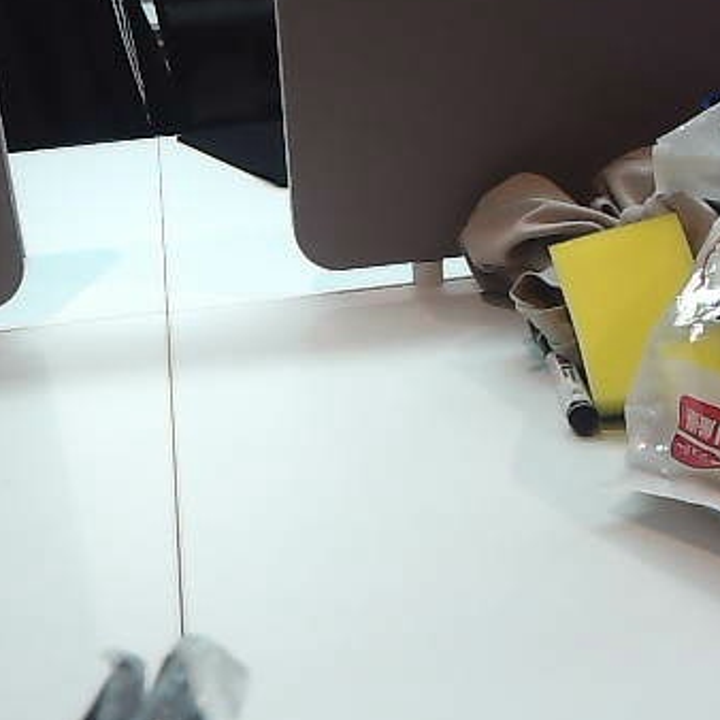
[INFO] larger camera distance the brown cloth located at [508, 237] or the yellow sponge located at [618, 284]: The brown cloth
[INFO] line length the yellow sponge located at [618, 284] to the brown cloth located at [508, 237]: 12.6 centimeters
